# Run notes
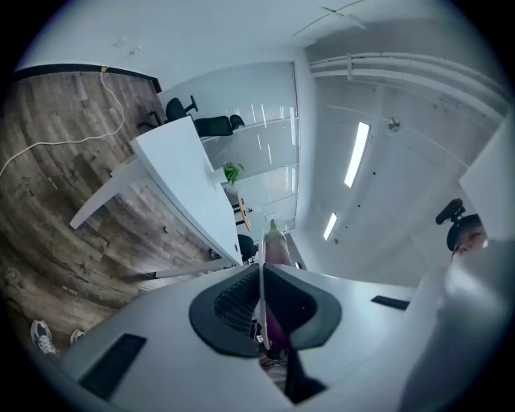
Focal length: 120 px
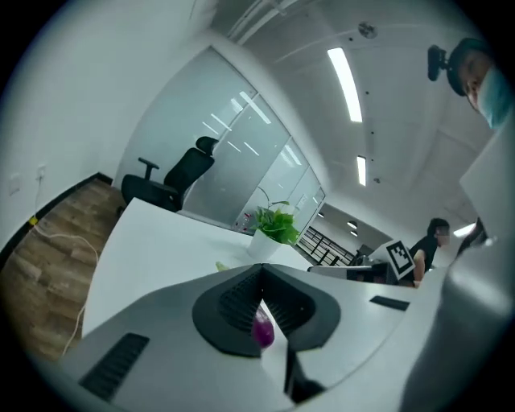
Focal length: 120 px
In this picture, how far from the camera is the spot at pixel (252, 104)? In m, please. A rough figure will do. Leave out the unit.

1.7

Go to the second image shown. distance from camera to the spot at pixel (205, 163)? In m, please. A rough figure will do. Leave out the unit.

1.1

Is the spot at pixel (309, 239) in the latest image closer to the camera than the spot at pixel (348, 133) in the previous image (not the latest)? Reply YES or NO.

NO

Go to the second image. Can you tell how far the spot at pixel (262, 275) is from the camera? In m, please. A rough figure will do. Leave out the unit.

0.1

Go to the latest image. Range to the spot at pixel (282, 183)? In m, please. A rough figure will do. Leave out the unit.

2.8

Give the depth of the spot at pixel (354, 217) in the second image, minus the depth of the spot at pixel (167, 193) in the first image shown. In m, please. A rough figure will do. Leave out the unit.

3.2

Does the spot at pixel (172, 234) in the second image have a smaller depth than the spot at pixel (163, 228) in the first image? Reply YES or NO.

YES

